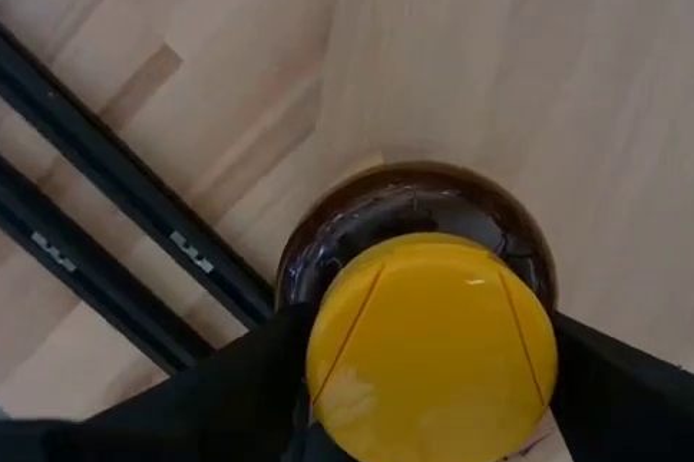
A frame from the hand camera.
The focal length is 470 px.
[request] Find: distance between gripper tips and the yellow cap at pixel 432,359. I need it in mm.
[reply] 26 mm
